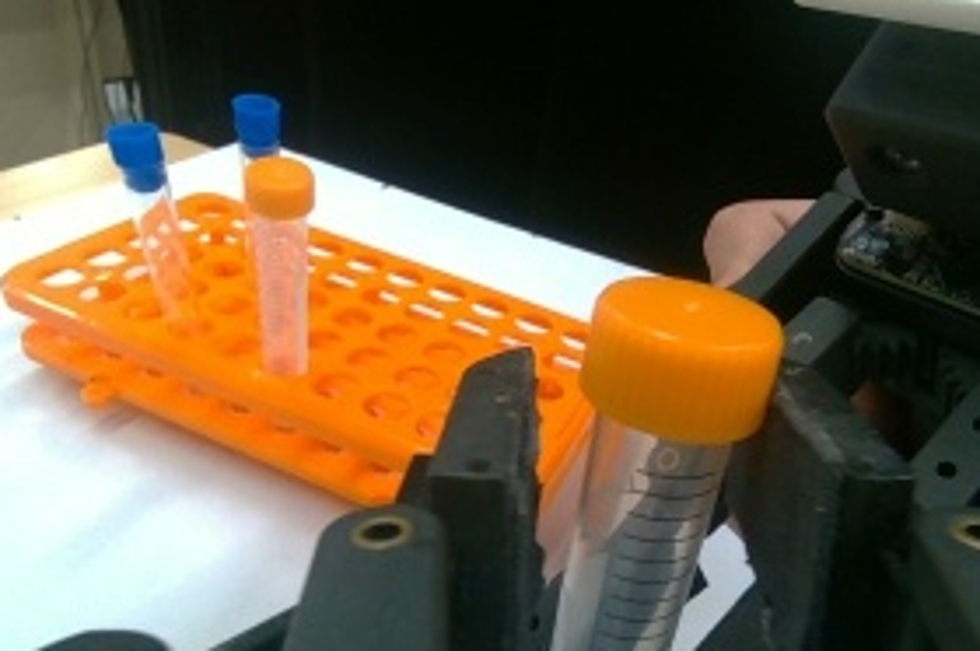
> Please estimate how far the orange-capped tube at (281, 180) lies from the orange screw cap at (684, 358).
roughly 19.2 centimetres
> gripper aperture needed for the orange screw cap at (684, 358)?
roughly 2.1 centimetres
